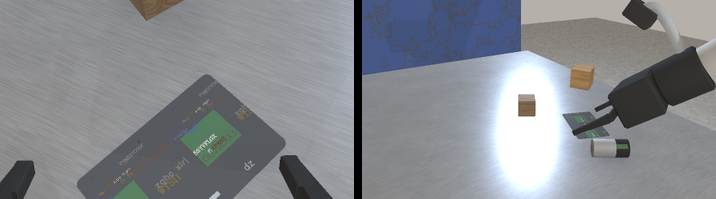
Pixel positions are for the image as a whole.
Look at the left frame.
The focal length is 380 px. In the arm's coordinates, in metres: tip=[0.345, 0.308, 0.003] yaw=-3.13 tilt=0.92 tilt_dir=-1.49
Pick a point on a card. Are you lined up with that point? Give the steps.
Card: at (181, 165)
Where the gripper would land if it went straight down: (160, 173)
Gap right in the picture ~ 0.010 m
Gap up in the picture ~ 0.003 m
Picture right, in the arm's axes = (cos(yaw), sin(yaw)) = (cos(-3.13), sin(-3.13)) = (-1.000, -0.012)
Picture up, in the arm's axes = (-sin(yaw), cos(yaw)) = (0.012, -1.000)
Move = gap right * picture right + gap up * picture up = 0.010 * (-1.000, -0.012) + 0.003 * (0.012, -1.000) = (-0.010, -0.003) m
Goal = tip + move = (0.345, 0.308) + (-0.010, -0.003) = (0.335, 0.305) m
Length of the move = sqrt((-0.010)**2 + (-0.003)**2) = 0.010 m
Lined up (within 0.02 m)? 0.010 < 0.02, so yes
